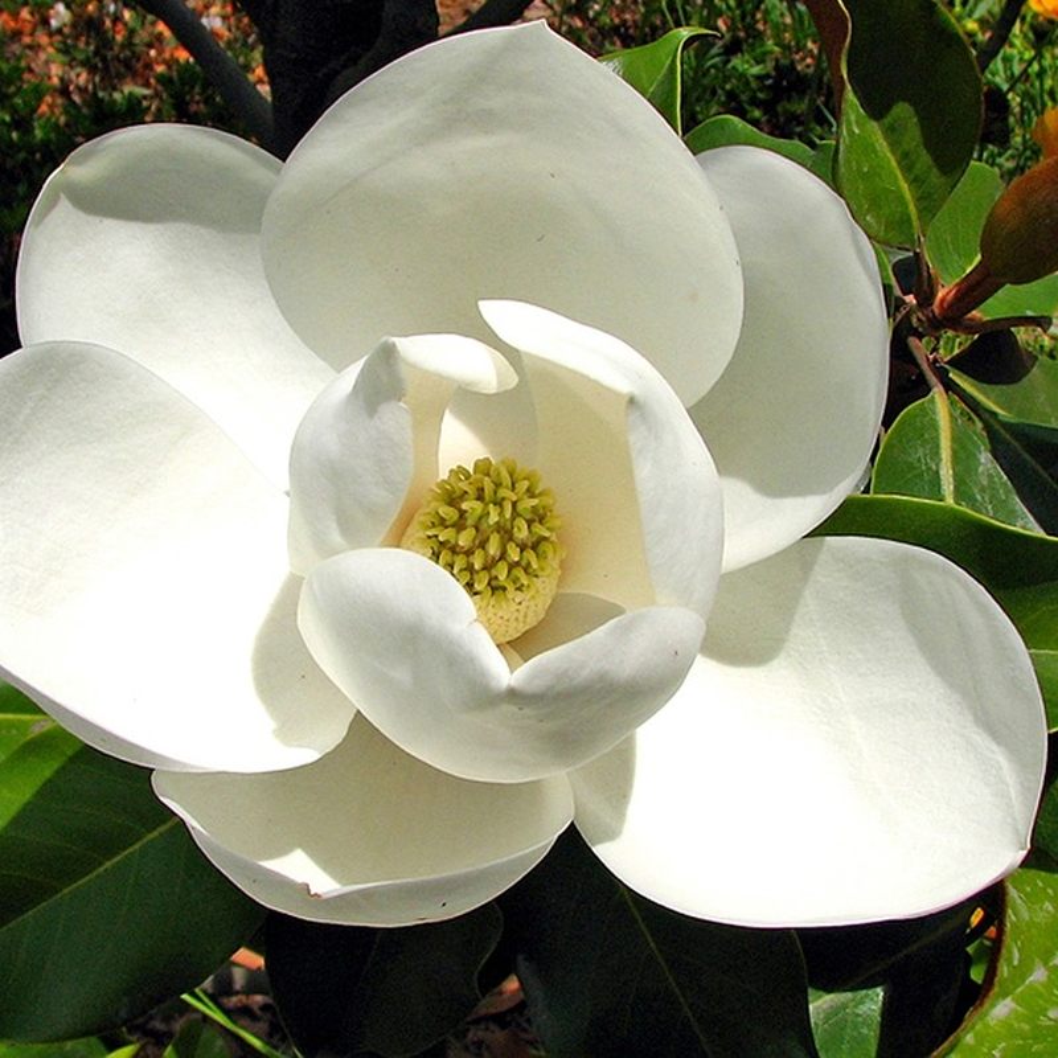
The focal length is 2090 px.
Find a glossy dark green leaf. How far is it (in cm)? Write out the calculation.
Location: (946, 462)
Endpoints: (892, 426), (1038, 525)
Size in the image = √((1038 − 892)² + (525 − 426)²) = 176 px
Real size ≈ 3.8 cm
Depth = focal length × real size ÷ size in the image = 2090 × 3.8 ÷ 176 = 45.1 cm
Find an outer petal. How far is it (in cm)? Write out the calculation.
Location: (501, 206)
Endpoints: (279, 183), (732, 242)
Size in the image = √((732 − 279)² + (242 − 183)²) = 457 px
Real size ≈ 8.4 cm
Depth = focal length × real size ÷ size in the image = 2090 × 8.4 ÷ 457 = 38.4 cm
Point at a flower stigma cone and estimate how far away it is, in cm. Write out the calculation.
Location: (493, 541)
Endpoints: (458, 466), (534, 626)
Size in the image = √((534 − 458)² + (626 − 466)²) = 177 px
Real size ≈ 3.5 cm
Depth = focal length × real size ÷ size in the image = 2090 × 3.5 ÷ 177 = 41.3 cm
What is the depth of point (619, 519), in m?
0.41
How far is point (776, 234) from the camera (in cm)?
37.5
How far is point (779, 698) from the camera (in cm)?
39.1
